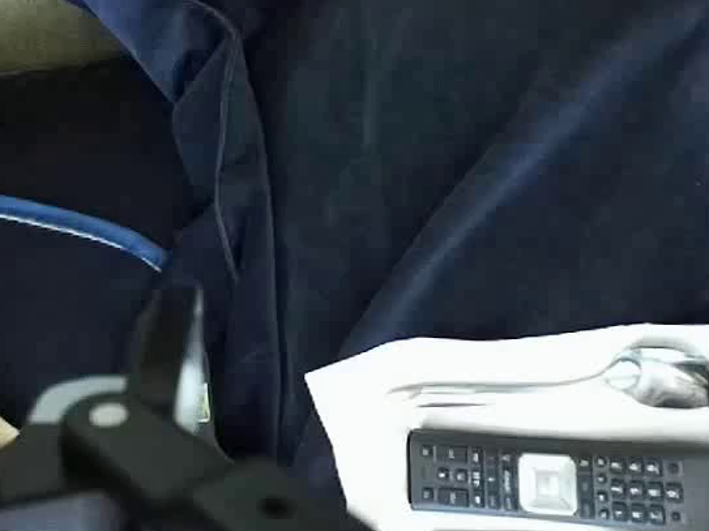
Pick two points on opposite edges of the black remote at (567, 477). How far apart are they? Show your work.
Real size ~ 4.8 cm
Endpoints: (565, 521), (570, 439)
Apparent size = sqrt((570 - 565)**2 + (521 - 439)**2) = 82 px
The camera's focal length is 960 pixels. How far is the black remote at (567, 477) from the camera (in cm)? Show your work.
Depth = focal length * real size / apparent size = 960 * 4.8 / 82 = 56.2 cm
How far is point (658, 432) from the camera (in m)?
0.550
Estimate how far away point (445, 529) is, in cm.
62.0
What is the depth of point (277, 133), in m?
0.661
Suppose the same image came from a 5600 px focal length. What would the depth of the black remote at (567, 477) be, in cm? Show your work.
Depth = focal length * real size / apparent size = 5600 * 4.8 / 82 = 327.8 cm
